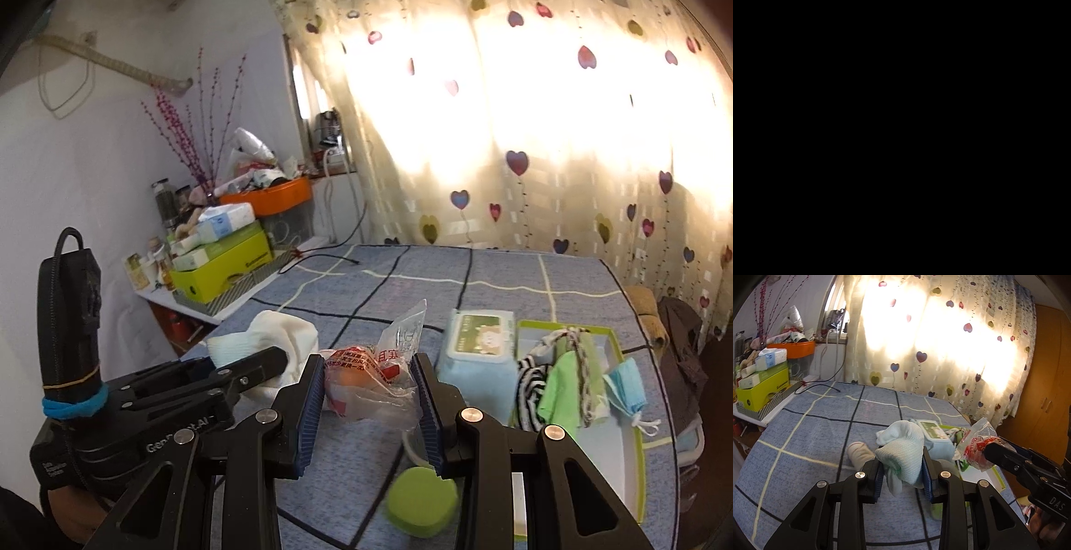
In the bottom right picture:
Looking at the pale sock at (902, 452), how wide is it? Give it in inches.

My estimate is 1.4 in.

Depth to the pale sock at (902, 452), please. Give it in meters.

Depth: 0.089 m.

